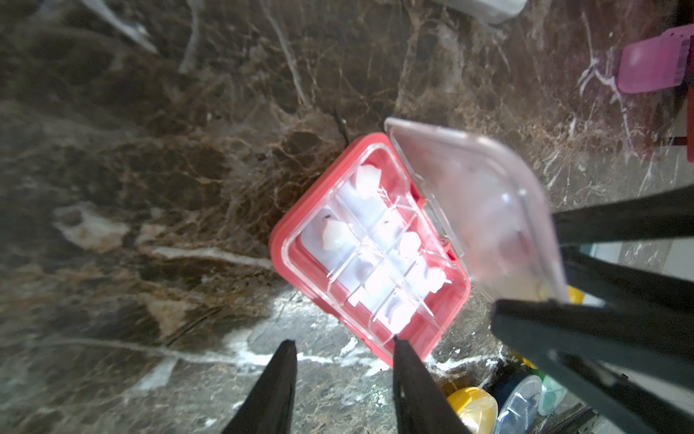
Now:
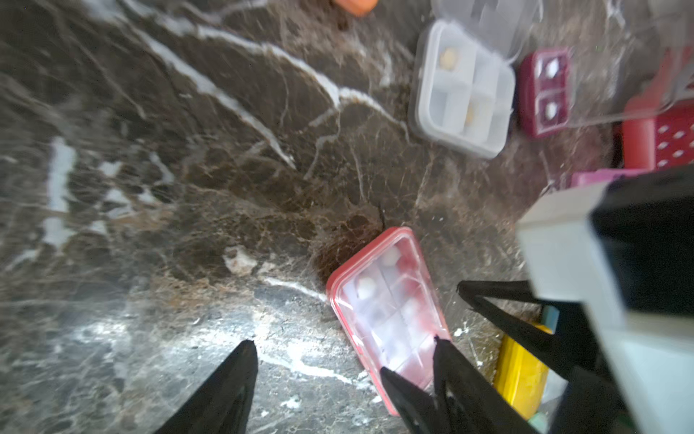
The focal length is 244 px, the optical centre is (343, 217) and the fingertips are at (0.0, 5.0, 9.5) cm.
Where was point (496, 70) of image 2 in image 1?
out of view
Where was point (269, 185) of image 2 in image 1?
[108, 88]
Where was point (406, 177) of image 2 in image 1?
[375, 61]
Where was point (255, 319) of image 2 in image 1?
[154, 311]
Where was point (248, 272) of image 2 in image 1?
[117, 243]
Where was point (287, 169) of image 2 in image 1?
[139, 53]
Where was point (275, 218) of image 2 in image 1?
[142, 149]
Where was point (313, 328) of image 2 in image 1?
[259, 307]
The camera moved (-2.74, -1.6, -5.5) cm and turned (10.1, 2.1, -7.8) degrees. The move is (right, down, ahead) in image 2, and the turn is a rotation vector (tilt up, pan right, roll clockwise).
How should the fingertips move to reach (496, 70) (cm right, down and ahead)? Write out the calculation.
In image 1: out of view, so can't triangulate
Depth by eye ~ 17.9 cm
Right of the camera ~ 11.3 cm
Down from the camera ~ -10.1 cm
From the fingertips = (right, down, depth) - fingertips = (11.3, -10.1, 17.9) - (0.0, 5.0, 9.5) = (11.3, -15.1, 8.4) cm
Between the fingers? no
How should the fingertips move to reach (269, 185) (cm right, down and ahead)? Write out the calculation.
In image 1: (108, 88)
Lens distortion: small
Corrected for the turn = (108, 88) rotated by (-10.1, -2.1, 7.8) degrees = (127, 107)
Parallax in x = 127 - 269 = -142 px
Pixels from centre = 127 - 343 = -216 px
Depth = (focal length * move right - pixels from centre * move ahead) / parallax = (244 * (-2.74) - (-216) * (-5.5)) / (-142) = (-668.56 - 1188) / (-142) = -1856.56 / (-142) = 13.1 cm
Right of the camera = (x - centre x) * depth / focal length = (269 - 343) * 13.1 / 244 = -4.0 cm
Down from the camera = (y - centre y) * depth / focal length = (185 - 217) * 13.1 / 244 = -1.7 cm
From the fingertips = (right, down, depth) - fingertips = (-4.0, -1.7, 13.1) - (0.0, 5.0, 9.5) = (-4.0, -6.7, 3.6) cm
Between the fingers? no
